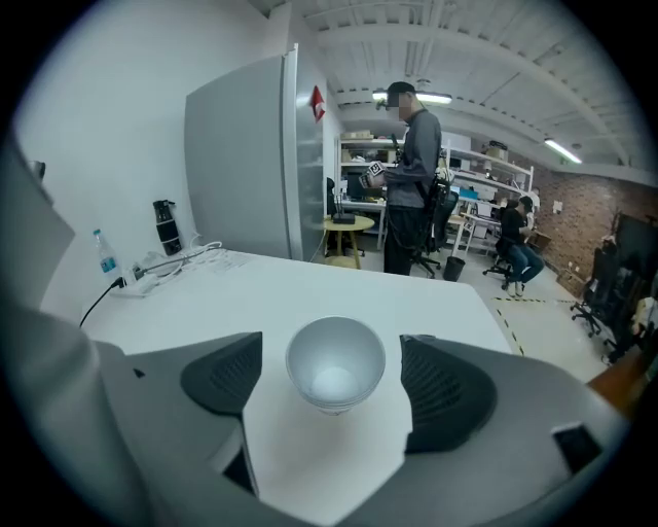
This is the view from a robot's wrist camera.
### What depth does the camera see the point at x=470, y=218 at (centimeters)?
That's 213.4 centimeters.

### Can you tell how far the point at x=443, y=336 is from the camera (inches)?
I'd estimate 8.8 inches.

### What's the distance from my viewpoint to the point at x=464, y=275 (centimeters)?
About 179.1 centimeters.

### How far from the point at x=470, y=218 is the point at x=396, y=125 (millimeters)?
It's about 2399 millimeters.

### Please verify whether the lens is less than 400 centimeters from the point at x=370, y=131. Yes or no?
yes

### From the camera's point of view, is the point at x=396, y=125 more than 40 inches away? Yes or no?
yes

